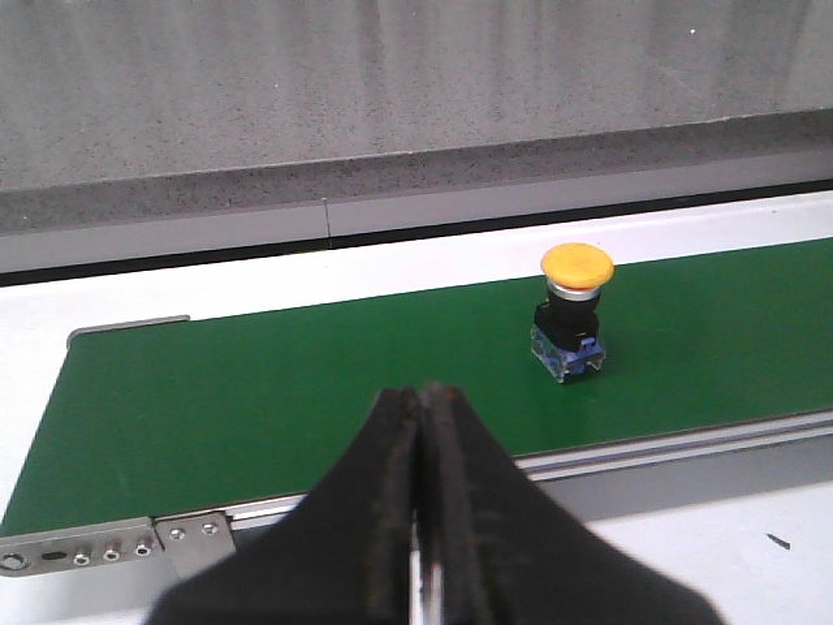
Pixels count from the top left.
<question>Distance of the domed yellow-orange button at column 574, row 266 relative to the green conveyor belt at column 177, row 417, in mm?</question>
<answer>Roughly 238 millimeters.</answer>
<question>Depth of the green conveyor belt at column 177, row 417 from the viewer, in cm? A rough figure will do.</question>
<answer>It's 37 centimeters away.</answer>
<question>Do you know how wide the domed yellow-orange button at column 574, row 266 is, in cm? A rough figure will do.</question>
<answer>4 centimeters</answer>
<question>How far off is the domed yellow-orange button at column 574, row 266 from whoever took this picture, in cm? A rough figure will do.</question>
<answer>About 33 centimeters.</answer>
